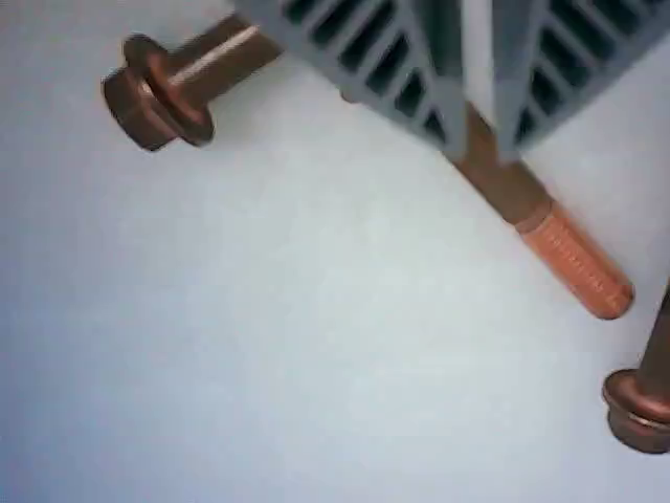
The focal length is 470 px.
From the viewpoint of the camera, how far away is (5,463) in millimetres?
177
